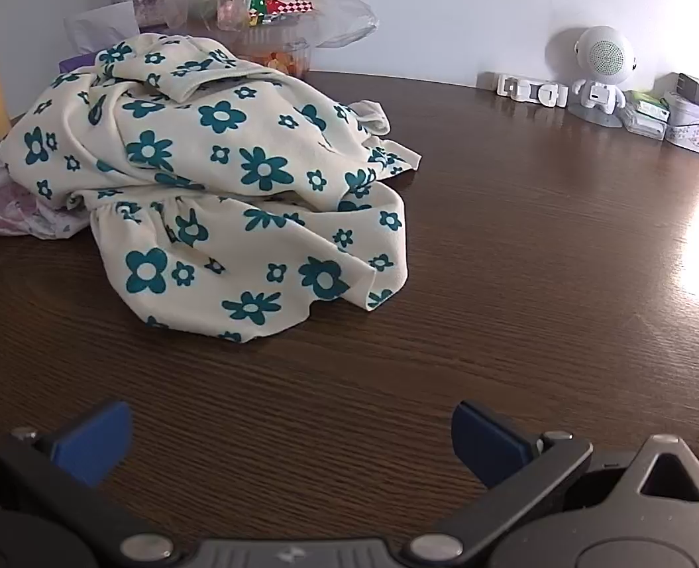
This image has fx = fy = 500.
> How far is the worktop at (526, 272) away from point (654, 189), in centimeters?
Estimated: 24.4 cm.
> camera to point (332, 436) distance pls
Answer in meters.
Somewhere near 0.195 m.
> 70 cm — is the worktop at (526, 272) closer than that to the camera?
yes
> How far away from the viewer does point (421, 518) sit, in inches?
It's 6.5 in away.
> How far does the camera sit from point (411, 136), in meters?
It's about 0.473 m away.
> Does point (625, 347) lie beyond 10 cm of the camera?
yes
